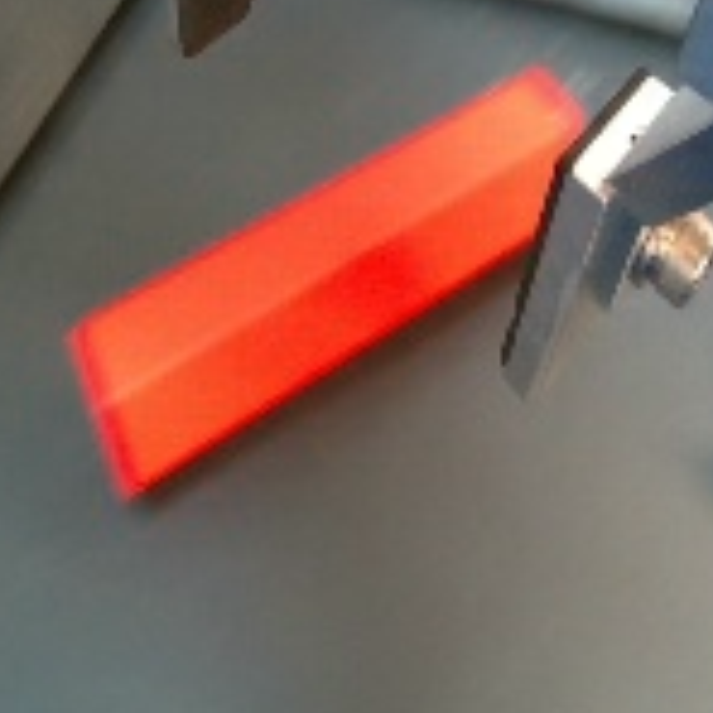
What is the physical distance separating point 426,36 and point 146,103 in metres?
0.113

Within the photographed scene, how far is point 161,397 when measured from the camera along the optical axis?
18.6cm

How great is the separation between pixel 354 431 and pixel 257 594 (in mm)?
46

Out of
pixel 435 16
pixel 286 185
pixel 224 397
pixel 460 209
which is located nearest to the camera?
pixel 224 397

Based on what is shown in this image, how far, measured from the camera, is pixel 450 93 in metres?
0.289

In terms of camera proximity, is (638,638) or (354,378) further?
(354,378)

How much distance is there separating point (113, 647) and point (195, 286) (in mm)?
72

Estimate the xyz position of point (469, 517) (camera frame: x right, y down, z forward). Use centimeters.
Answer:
(3.1, 3.3, 21.1)

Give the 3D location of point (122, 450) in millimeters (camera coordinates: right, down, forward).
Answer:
(-58, 18, 186)

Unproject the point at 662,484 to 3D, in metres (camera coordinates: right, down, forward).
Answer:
(0.086, 0.027, 0.218)

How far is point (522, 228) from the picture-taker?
0.755 feet

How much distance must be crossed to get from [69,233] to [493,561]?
0.159 metres

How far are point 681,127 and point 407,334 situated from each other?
14.2 centimetres

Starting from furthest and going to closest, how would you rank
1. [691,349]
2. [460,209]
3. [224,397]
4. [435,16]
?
[435,16]
[691,349]
[460,209]
[224,397]

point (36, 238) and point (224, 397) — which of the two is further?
point (36, 238)

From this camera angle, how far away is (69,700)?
184 millimetres

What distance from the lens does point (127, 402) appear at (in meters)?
0.182

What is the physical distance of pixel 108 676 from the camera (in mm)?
187

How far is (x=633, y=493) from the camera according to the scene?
0.711 feet

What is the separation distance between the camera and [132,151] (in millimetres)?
269

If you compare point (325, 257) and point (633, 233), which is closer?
point (633, 233)

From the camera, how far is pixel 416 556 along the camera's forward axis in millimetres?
205

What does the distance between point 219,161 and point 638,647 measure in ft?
0.581
